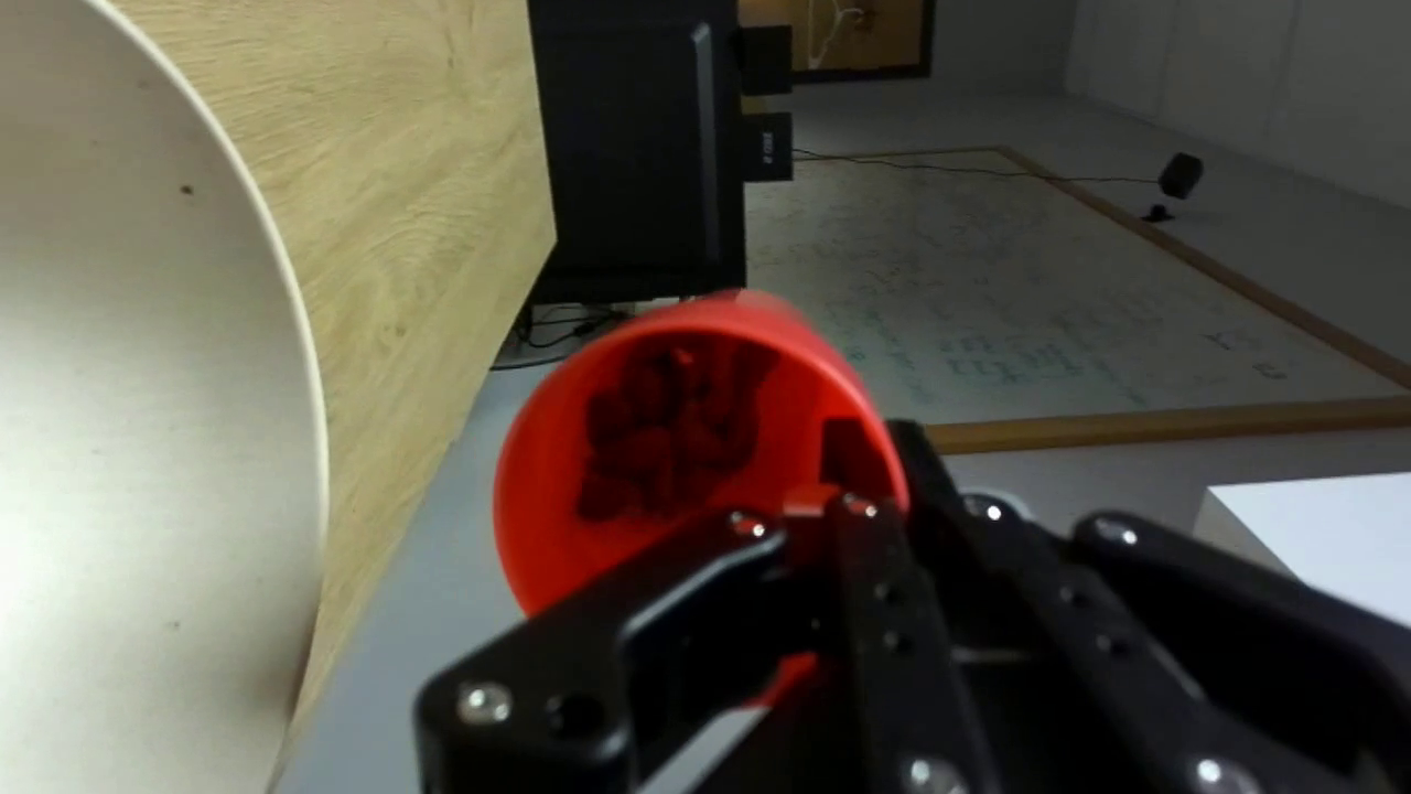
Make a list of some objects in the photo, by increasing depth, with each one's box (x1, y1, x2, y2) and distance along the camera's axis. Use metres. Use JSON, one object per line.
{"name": "white bowl", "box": [0, 0, 327, 794], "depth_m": 0.170}
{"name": "small brown piece", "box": [577, 471, 640, 522], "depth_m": 0.189}
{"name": "small brown piece", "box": [589, 427, 672, 479], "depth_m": 0.194}
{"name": "small brown piece", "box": [642, 463, 677, 515], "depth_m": 0.195}
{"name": "small brown piece", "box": [723, 401, 760, 470], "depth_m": 0.204}
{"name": "black monitor", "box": [529, 0, 745, 303], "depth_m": 1.050}
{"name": "whiteboard", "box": [747, 160, 1411, 425], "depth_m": 2.511}

